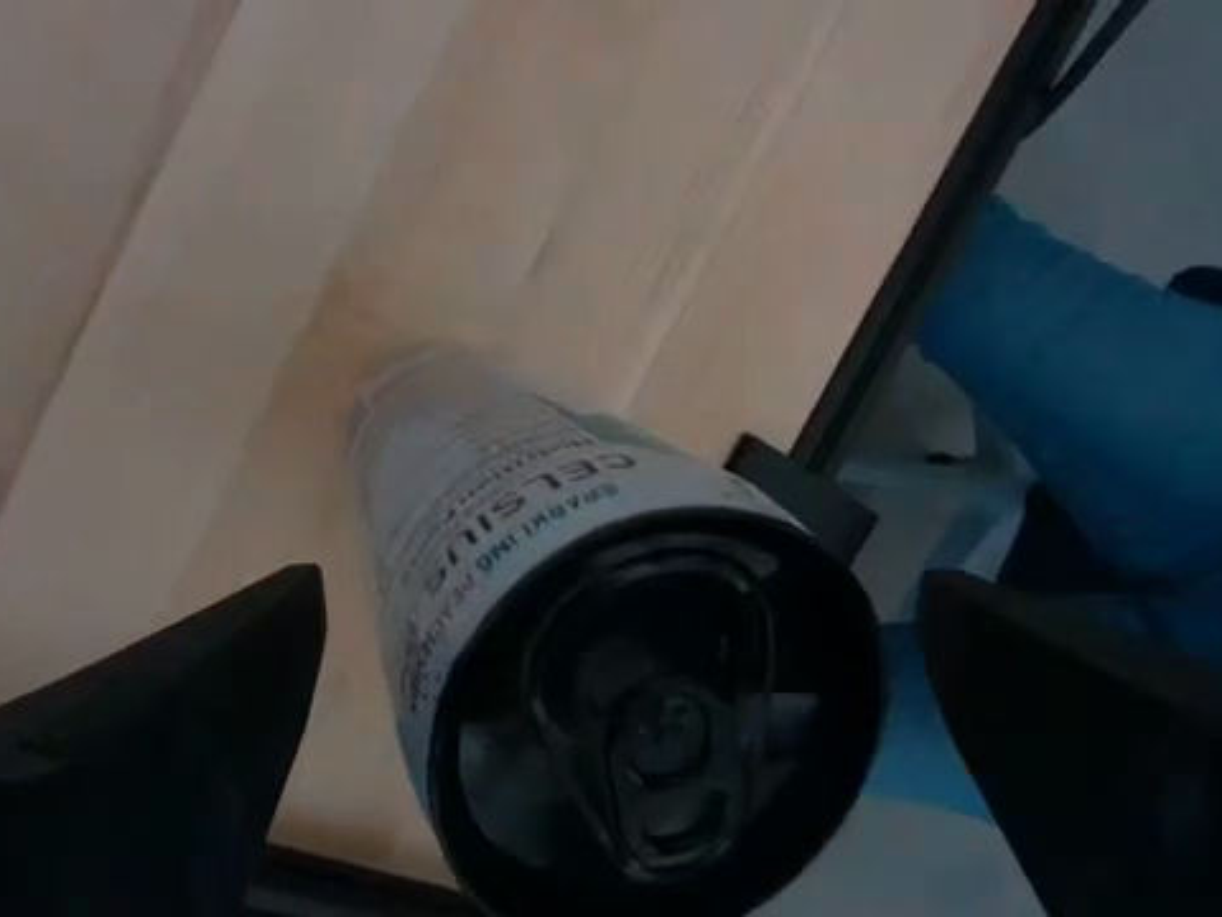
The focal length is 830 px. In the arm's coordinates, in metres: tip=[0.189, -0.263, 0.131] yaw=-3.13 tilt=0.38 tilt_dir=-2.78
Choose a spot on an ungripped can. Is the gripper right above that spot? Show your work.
Ungripped can: at (584, 640)
Where the gripper would land: (638, 610)
Offset right in the picture ≈ -0.013 m
Offset up in the picture ≈ 0.003 m
Picture right, in the arm's axes = (cos(yaw), sin(yaw)) = (cos(-3.13), sin(-3.13)) = (-1.000, -0.012)
Picture up, in the arm's axes = (-sin(yaw), cos(yaw)) = (0.012, -1.000)
Move = offset right * picture right + offset up * picture up = -0.013 * (-1.000, -0.012) + 0.003 * (0.012, -1.000) = (0.013, -0.003) m
New position = tip + move = (0.189, -0.263) + (0.013, -0.003) = (0.202, -0.266) m
Length of the move = sqrt(0.013^2 + (-0.003)^2) = 0.013 m
Lined up (within 0.02 m)? 0.013 < 0.02, so yes
